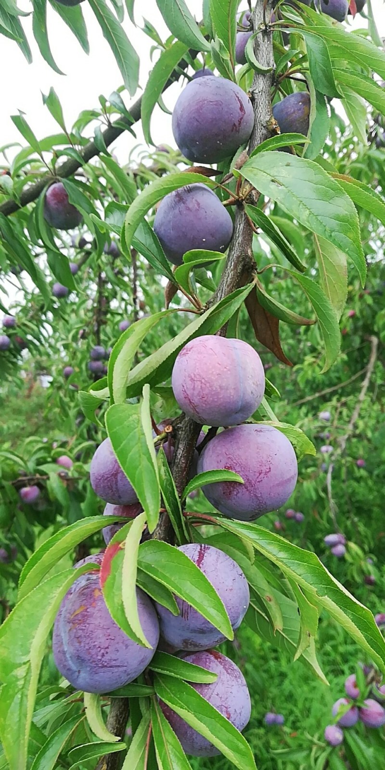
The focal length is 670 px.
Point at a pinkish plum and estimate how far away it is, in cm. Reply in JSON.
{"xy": [217, 697], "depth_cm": 29.9}
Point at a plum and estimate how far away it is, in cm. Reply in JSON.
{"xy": [98, 637], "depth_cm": 27.9}
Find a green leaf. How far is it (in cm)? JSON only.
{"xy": [136, 451], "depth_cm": 25.2}
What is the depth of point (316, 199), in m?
0.272
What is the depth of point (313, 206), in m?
0.272
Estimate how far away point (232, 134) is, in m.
0.350
